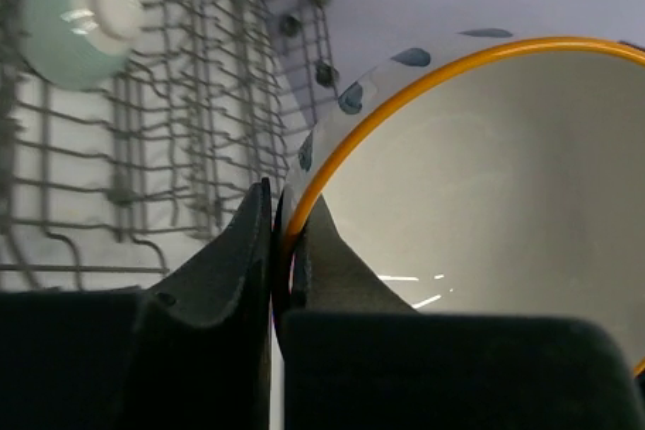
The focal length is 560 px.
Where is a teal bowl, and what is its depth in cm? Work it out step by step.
Pixel: (82, 16)
Endpoints: (22, 20), (141, 24)
Apparent size = √((141 - 22)² + (24 - 20)²) = 119 px
True size ≈ 8.7 cm
Depth = focal length · true size / apparent size = 560 · 8.7 / 119 = 40.9 cm
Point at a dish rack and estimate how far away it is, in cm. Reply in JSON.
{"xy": [98, 187], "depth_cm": 45.2}
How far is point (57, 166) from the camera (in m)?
0.423
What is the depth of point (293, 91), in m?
0.806
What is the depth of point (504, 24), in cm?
72.9
